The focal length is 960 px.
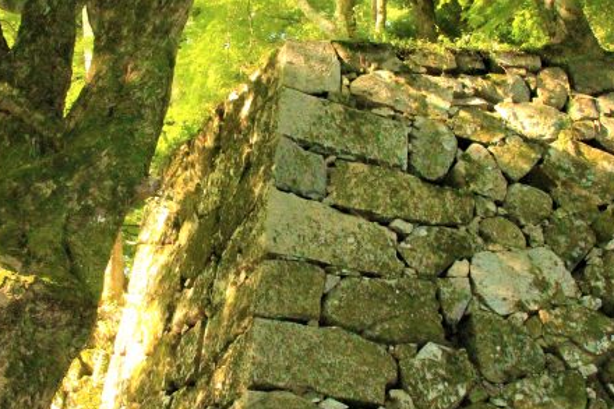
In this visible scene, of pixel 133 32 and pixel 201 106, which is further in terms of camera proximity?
pixel 201 106

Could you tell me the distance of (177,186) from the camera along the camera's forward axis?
677cm

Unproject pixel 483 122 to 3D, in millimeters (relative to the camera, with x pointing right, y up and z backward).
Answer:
(958, 450, -5405)

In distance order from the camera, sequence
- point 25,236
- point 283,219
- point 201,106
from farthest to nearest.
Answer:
point 201,106, point 283,219, point 25,236

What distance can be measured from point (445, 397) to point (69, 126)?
7.09 feet

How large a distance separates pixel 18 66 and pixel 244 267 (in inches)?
58.7

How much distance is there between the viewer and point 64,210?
13.4 feet

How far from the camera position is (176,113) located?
31.3ft

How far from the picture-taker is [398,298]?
4.71m

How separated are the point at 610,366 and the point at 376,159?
5.03 feet

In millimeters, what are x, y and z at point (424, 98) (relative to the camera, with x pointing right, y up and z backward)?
(636, 580, -5367)

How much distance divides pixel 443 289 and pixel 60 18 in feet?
7.75

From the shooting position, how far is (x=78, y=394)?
23.3 ft

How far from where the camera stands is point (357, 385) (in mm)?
4379

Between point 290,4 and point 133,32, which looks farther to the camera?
point 290,4

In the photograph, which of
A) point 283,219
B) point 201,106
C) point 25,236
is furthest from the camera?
point 201,106

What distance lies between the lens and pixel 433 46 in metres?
5.62

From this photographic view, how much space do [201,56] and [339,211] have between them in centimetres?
456

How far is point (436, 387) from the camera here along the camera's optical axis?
451 centimetres

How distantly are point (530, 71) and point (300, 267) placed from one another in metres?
2.07

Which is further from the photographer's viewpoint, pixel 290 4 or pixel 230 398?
pixel 290 4

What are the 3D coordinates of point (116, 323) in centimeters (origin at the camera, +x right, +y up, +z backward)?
(-153, -95, -753)

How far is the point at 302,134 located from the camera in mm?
4917
